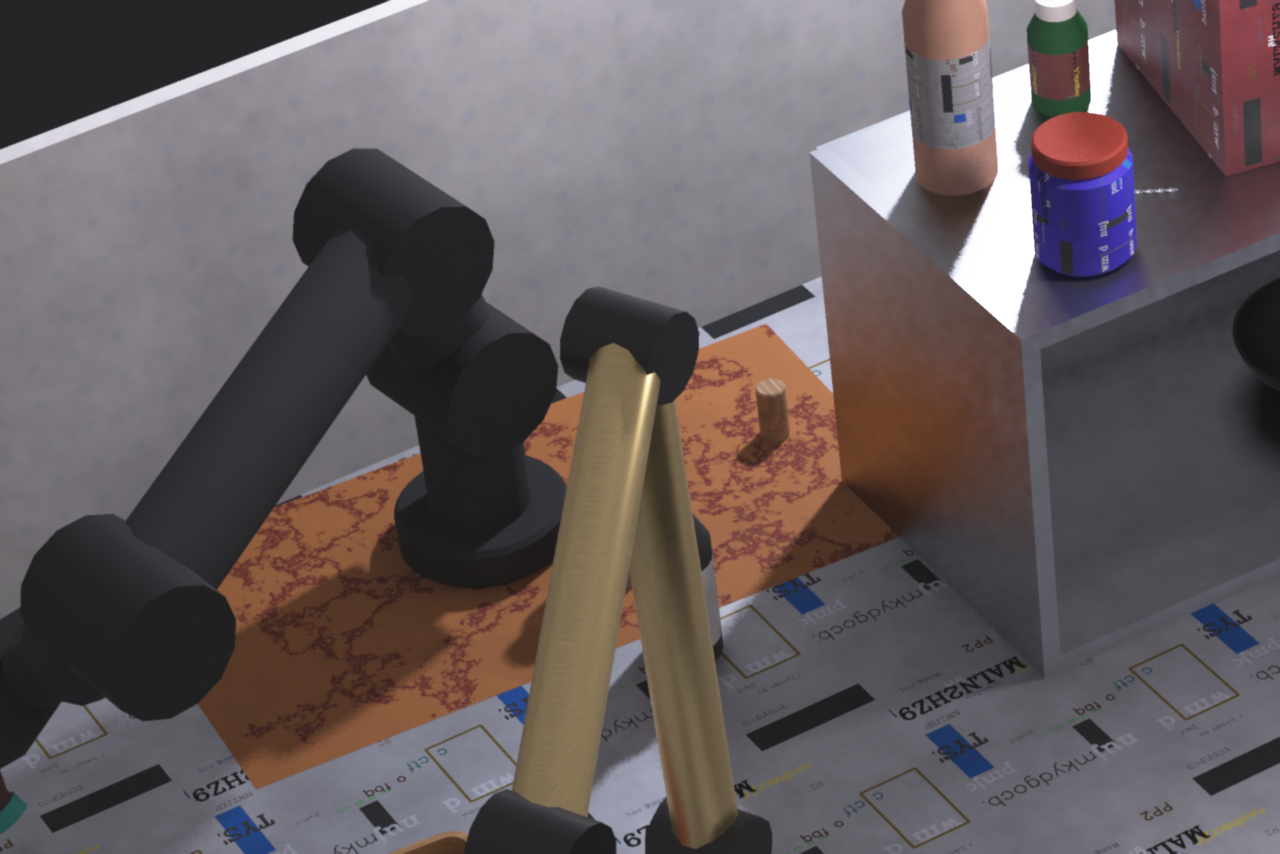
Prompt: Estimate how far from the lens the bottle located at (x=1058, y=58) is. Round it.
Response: 11 ft

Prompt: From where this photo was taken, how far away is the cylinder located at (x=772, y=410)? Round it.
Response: 12 ft

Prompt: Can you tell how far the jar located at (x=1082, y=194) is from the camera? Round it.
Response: 11 ft

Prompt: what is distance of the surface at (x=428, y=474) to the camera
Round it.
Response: 12 ft

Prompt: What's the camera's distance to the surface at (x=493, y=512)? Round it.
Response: 12 ft

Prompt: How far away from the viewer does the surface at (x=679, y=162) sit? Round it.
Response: 14 ft

